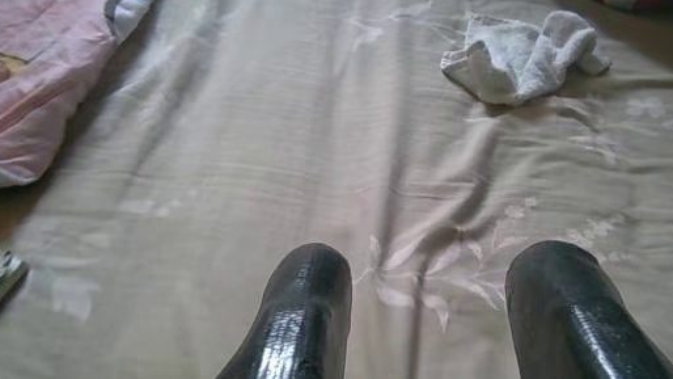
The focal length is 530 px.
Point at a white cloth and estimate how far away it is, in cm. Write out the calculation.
Position in the image: (512, 62)
Edge pixels: (441, 62), (603, 55)
Apparent size = √((603 − 441)² + (62 − 55)²) = 162 px
True size ≈ 19.9 cm
Distance from the camera = focal length × true size / apparent size = 530 × 19.9 / 162 = 65.1 cm
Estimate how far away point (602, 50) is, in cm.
64.7
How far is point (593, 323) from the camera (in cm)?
7.2
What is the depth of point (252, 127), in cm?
52.5
